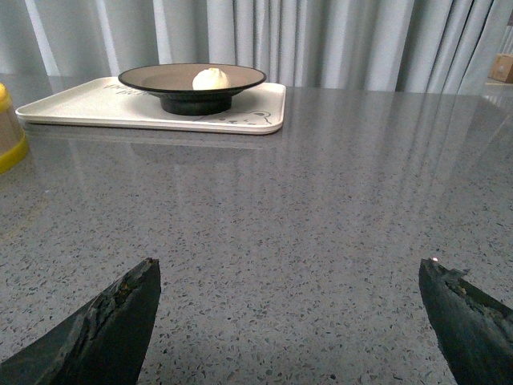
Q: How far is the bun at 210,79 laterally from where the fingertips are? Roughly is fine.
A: 78 millimeters to the left
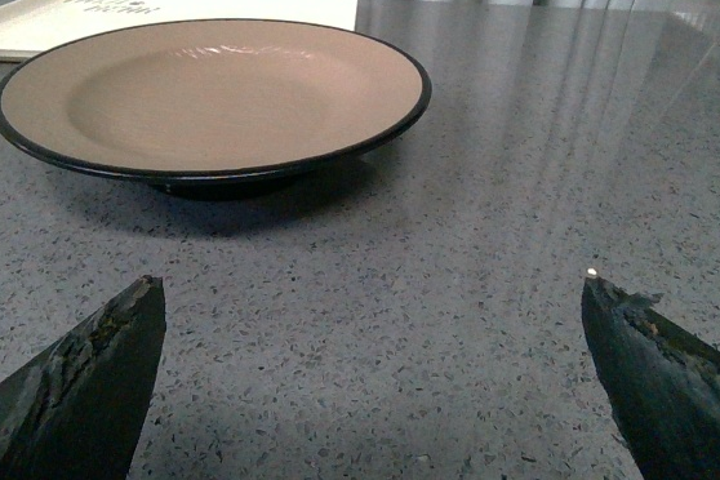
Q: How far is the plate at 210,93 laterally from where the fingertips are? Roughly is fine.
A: 78 millimeters to the left
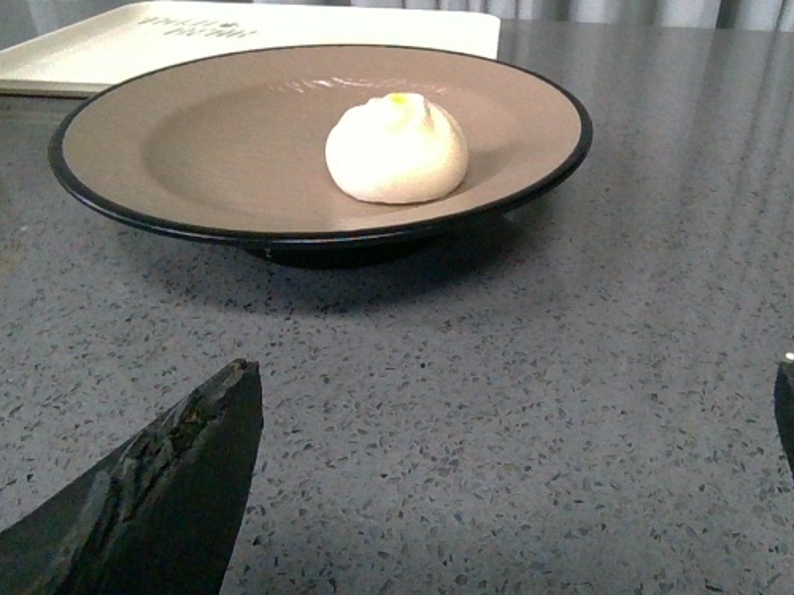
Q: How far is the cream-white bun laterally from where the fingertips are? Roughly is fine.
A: 30 millimeters to the left
